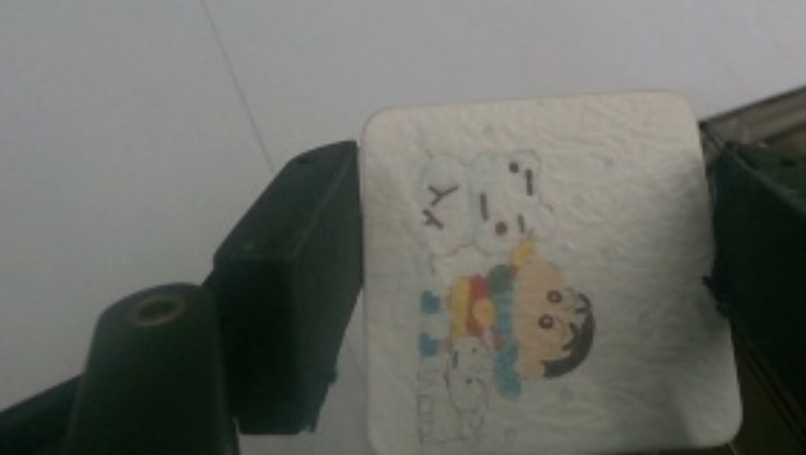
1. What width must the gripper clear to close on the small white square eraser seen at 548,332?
Close to 4.7 centimetres.
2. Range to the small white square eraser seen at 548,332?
Depth: 8.2 centimetres.
